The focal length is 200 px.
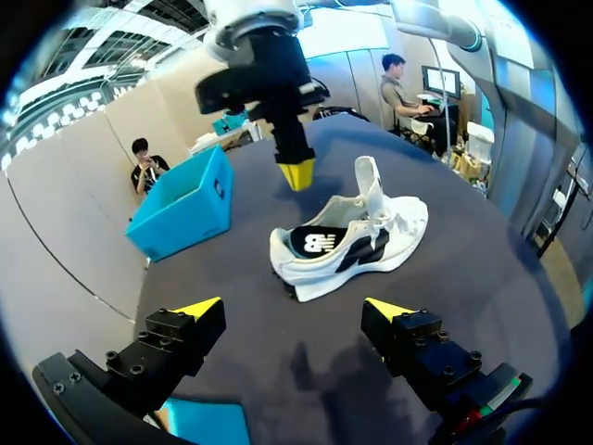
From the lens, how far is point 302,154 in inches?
7.79

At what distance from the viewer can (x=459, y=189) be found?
35.5 cm

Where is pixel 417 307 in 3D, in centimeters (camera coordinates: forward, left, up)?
(23.5, -18.5, -12.1)

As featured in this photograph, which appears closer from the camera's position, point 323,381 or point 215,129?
point 323,381

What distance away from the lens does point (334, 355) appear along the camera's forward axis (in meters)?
0.230

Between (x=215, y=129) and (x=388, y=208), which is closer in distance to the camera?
(x=388, y=208)

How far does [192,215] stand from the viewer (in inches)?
17.24

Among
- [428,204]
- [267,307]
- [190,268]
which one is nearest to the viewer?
[267,307]

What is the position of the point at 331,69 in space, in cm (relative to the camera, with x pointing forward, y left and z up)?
(160.1, -39.9, 172.9)

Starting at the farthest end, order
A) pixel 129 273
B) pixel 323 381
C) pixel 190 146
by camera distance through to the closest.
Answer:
pixel 190 146
pixel 129 273
pixel 323 381

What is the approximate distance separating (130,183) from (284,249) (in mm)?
2471

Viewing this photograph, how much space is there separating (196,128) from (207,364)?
2681 mm

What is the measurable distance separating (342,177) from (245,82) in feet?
1.384

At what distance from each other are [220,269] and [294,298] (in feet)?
0.633

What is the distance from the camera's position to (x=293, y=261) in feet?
0.840

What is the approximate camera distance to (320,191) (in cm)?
49.6

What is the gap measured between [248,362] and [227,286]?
16.5cm

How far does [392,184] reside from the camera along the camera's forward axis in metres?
0.435

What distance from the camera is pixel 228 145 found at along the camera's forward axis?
2.066m

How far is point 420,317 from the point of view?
6.2cm

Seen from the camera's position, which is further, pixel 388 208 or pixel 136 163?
pixel 136 163

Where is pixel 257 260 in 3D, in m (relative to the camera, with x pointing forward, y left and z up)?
(0.397, 0.078, -0.068)

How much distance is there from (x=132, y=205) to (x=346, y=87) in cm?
277.4
